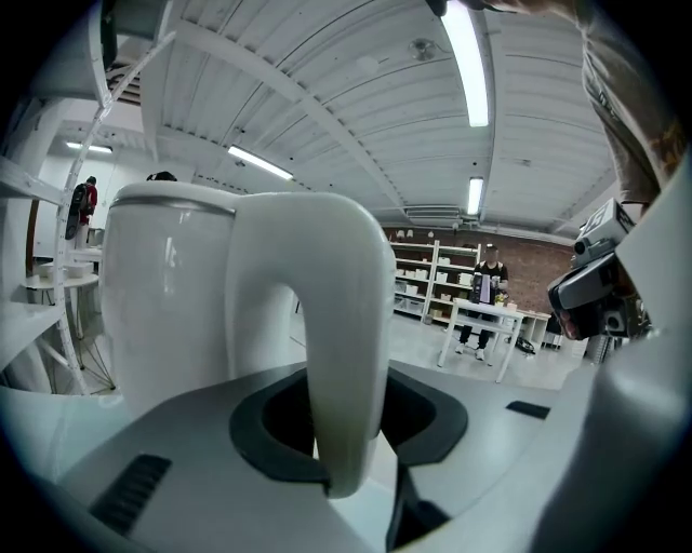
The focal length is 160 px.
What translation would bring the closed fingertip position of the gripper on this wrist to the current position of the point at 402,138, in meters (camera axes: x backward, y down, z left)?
(-1.753, -2.040, -0.802)

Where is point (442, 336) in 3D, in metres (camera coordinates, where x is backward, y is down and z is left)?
(-2.827, 1.178, -1.890)

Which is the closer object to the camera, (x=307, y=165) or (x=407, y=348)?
(x=407, y=348)

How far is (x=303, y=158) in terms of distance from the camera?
265.3 centimetres

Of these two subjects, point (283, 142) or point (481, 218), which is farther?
point (481, 218)

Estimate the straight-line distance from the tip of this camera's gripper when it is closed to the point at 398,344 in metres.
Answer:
2.57

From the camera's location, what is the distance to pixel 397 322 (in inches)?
136.35

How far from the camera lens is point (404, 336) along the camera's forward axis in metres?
2.69

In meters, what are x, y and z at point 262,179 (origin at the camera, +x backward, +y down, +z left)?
(-3.576, -2.504, 2.168)

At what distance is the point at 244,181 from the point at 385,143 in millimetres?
3799

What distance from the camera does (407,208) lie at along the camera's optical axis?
12.683 feet

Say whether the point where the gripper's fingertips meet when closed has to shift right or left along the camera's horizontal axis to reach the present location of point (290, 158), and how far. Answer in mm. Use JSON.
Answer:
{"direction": "left", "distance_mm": 1098}

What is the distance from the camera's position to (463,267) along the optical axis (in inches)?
129.73

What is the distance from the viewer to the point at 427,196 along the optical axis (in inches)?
124.55

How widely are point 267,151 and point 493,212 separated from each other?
4820 mm

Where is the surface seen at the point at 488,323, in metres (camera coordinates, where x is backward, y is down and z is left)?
(-1.532, 0.556, -1.675)

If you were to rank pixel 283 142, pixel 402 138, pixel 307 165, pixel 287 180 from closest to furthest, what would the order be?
1. pixel 402 138
2. pixel 283 142
3. pixel 307 165
4. pixel 287 180

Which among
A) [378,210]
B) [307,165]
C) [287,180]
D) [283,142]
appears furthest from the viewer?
[378,210]

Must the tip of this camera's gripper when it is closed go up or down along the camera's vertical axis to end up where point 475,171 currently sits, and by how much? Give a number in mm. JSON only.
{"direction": "up", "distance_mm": 1783}

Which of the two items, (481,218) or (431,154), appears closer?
(431,154)

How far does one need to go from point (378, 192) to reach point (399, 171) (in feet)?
3.14

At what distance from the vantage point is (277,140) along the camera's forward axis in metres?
2.18

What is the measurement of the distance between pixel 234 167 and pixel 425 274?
208.41 inches

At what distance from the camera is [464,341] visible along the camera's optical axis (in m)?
2.12

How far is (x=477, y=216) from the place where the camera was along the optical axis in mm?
3101

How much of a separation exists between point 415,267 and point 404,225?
1244mm

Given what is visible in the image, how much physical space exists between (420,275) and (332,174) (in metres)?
3.11
